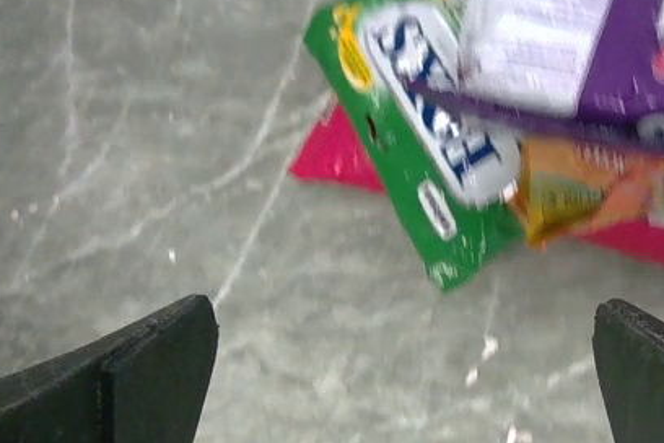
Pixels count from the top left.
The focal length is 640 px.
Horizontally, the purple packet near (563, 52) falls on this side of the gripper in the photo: right
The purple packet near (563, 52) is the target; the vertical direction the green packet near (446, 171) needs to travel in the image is up.
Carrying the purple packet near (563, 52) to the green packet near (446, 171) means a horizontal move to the left in the frame.
